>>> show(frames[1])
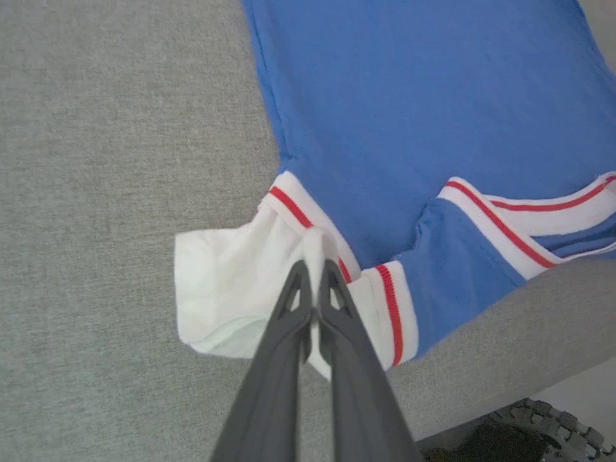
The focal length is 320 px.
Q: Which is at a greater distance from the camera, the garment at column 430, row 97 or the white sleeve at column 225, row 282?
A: the garment
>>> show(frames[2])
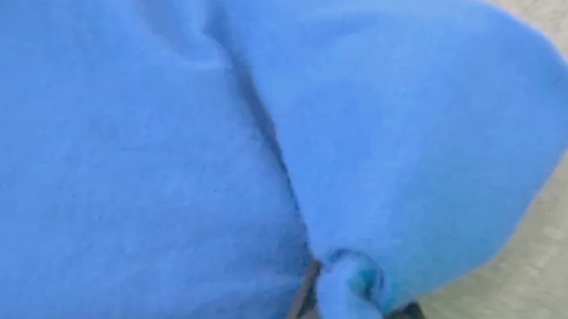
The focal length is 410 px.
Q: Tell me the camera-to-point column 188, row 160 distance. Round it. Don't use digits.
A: eleven centimetres
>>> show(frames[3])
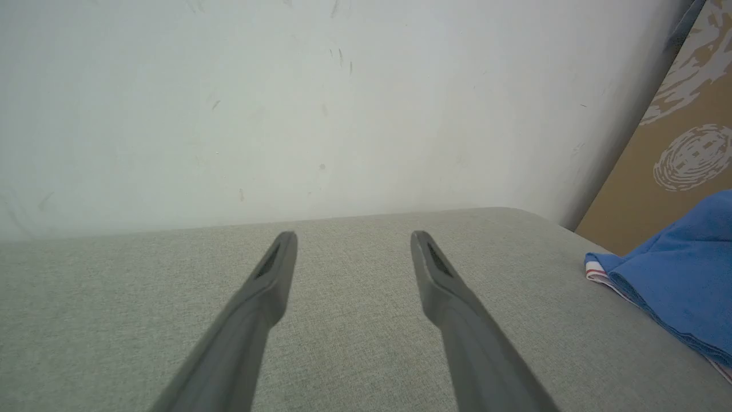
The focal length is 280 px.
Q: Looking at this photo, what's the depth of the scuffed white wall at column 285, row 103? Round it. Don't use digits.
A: forty centimetres
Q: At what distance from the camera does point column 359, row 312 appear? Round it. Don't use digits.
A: twenty-three centimetres
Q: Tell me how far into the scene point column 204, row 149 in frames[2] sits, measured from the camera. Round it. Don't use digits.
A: eleven centimetres
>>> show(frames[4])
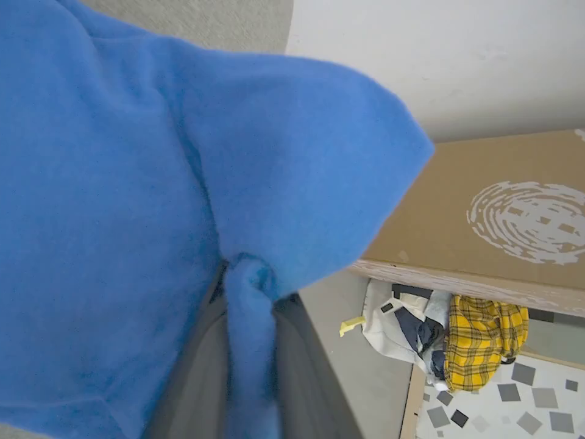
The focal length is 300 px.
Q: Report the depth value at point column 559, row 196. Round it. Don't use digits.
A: forty-six centimetres
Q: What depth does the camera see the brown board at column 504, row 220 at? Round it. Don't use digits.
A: fifty centimetres
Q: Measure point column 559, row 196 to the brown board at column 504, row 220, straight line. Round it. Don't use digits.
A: seven centimetres
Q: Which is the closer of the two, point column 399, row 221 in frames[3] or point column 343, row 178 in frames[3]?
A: point column 399, row 221 in frames[3]
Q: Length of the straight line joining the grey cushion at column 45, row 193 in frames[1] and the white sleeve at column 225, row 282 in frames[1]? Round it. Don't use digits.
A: nine centimetres
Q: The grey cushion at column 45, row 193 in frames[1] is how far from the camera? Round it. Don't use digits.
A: fourteen centimetres
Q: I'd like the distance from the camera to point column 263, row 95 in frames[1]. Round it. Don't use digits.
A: seventeen centimetres
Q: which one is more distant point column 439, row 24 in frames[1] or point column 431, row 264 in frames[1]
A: point column 439, row 24 in frames[1]
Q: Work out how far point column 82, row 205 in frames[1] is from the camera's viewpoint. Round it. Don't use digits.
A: fourteen centimetres
